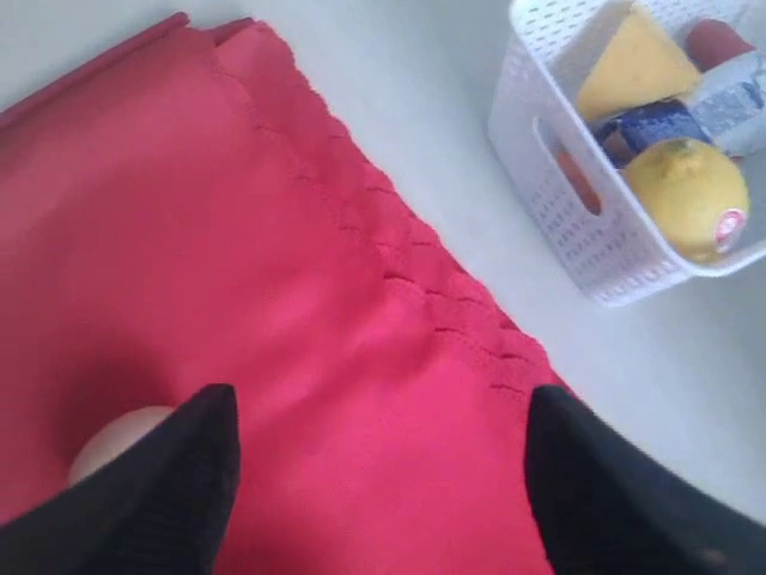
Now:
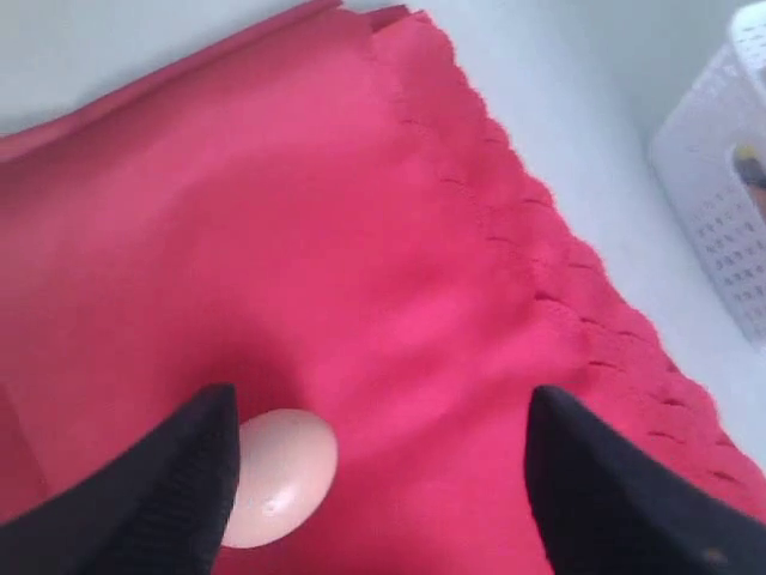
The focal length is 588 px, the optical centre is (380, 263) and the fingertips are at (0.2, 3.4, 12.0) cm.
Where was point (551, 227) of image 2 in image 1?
[394, 211]
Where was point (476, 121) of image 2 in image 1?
[320, 120]
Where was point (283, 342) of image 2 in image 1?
[156, 344]
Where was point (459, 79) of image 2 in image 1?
[301, 83]
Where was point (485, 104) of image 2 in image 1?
[326, 104]
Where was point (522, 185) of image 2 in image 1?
[365, 175]
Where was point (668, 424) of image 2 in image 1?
[506, 376]
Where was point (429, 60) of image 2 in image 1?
[272, 68]
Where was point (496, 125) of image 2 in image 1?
[337, 122]
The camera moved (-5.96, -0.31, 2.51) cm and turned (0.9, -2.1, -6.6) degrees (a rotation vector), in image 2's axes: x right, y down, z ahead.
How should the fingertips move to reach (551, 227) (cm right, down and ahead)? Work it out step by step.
Match in image 1: (394, 211)
Lens distortion: small
Without the rotation = (394, 211) rotated by (-0.9, 2.1, 6.6) degrees = (421, 223)
Disparity in x = 421 - 551 = -130 px
Pixels from centre = 421 - 380 = 41 px
Depth = (focal length × move right - pixels from centre × move ahead) / disparity = (588 × (-5.96) - 41 × 2.51) / (-130) = (-3504.48 - 102.91) / (-130) = -3607.39 / (-130) = 27.7 cm
Right of the camera = (x - centre x) × depth / focal length = (551 - 380) × 27.7 / 588 = 8.1 cm
Down from the camera = (y - centre y) × depth / focal length = (227 - 263) × 27.7 / 588 = -1.7 cm
From the fingertips = (right, down, depth) - fingertips = (8.1, -1.7, 27.7) - (0.2, 3.4, 12.0) = (7.9, -5.1, 15.7) cm
Is that point where the fingertips would close? no
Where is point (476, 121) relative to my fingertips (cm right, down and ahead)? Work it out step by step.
Match in image 1: (320, 120)
Lens distortion: small
Without the rotation = (320, 120) rotated by (-0.9, 2.1, 6.6) degrees = (358, 125)
Disparity in x = 358 - 476 = -118 px
Pixels from centre = 358 - 380 = -22 px
Depth = (focal length × move right - pixels from centre × move ahead) / disparity = (588 × (-5.96) - (-22) × 2.51) / (-118) = (-3504.48 - (-55.22)) / (-118) = -3449.26 / (-118) = 29.2 cm
Right of the camera = (x - centre x) × depth / focal length = (476 - 380) × 29.2 / 588 = 4.8 cm
Down from the camera = (y - centre y) × depth / focal length = (121 - 263) × 29.2 / 588 = -7.1 cm
From the fingertips = (right, down, depth) - fingertips = (4.8, -7.1, 29.2) - (0.2, 3.4, 12.0) = (4.6, -10.5, 17.2) cm
Is that point where the fingertips would close? no
